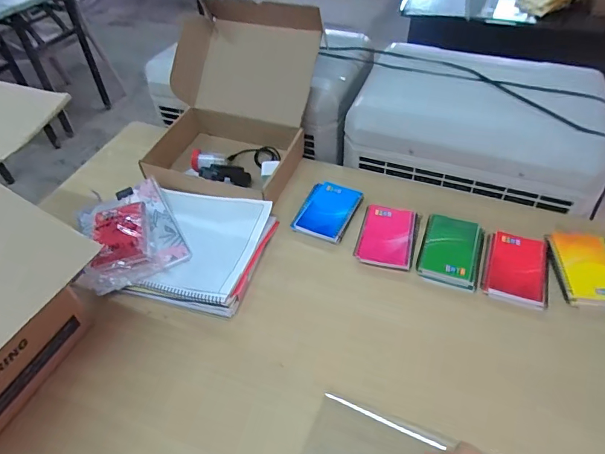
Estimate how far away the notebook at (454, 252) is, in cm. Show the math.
Edges: (459, 219), (444, 284)
True size ≈ 11.3 cm
Apparent size = √((459 - 444)² + (284 - 219)²) = 67 px
Focal length ≈ 430 px
Distance = focal length · true size / apparent size = 430 · 11.3 / 67 = 72.5 cm
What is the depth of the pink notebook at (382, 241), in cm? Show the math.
Edges: (392, 207), (380, 266)
True size ≈ 10.7 cm
Apparent size = √((392 - 380)² + (266 - 207)²) = 60 px
Distance = focal length · true size / apparent size = 430 · 10.7 / 60 = 76.7 cm
